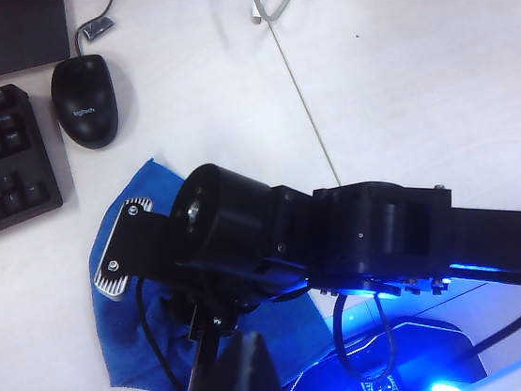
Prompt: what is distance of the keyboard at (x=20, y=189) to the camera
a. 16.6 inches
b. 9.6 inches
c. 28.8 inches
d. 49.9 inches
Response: a

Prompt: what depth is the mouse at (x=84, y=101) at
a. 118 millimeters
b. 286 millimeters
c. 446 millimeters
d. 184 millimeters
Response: c

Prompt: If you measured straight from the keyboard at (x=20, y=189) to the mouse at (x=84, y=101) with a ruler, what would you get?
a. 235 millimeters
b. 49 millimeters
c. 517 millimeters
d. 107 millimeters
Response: d

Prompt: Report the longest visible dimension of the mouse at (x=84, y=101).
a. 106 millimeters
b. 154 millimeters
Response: a

